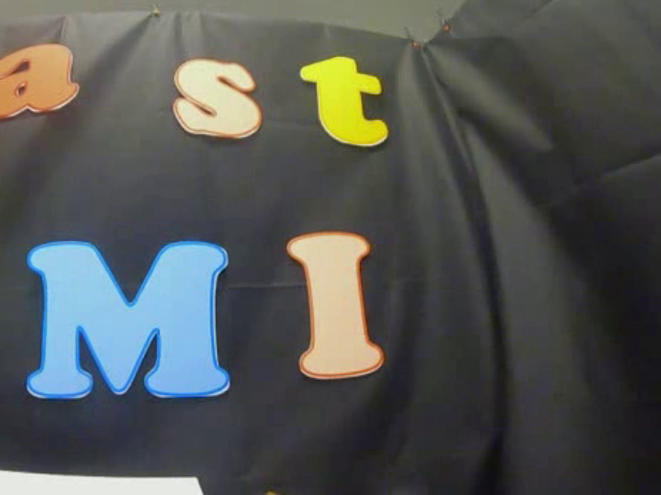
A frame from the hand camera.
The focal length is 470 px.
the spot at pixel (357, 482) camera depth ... 73.7 centimetres
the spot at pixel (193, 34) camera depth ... 98.4 centimetres
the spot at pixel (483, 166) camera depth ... 91.9 centimetres
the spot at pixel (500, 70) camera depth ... 88.8 centimetres
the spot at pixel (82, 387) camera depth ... 63.4 centimetres
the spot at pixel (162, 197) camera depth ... 79.4 centimetres
